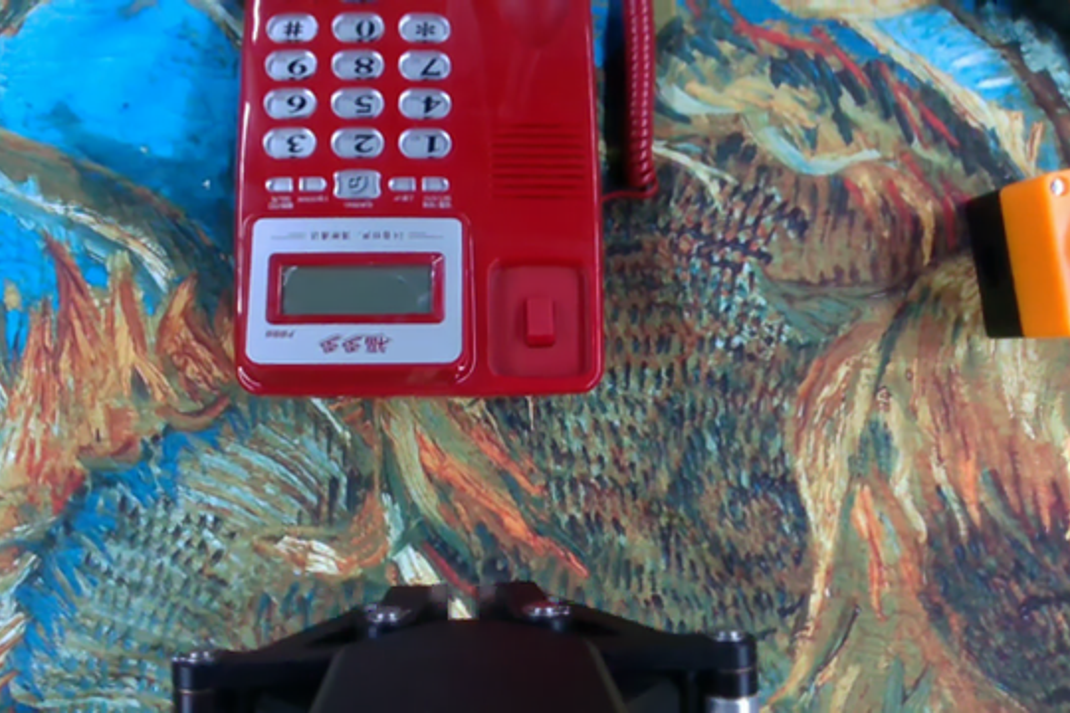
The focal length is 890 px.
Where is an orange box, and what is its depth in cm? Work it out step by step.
Location: (1035, 252)
Edges: (1031, 179), (1031, 337)
Size in the image = 337 − 179 = 158 px
Real size ≈ 7.2 cm
Distance from the camera = focal length × real size / size in the image = 890 × 7.2 / 158 = 40.6 cm
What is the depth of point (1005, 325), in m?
0.432
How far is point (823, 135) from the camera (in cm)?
44.8
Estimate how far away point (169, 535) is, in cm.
44.6
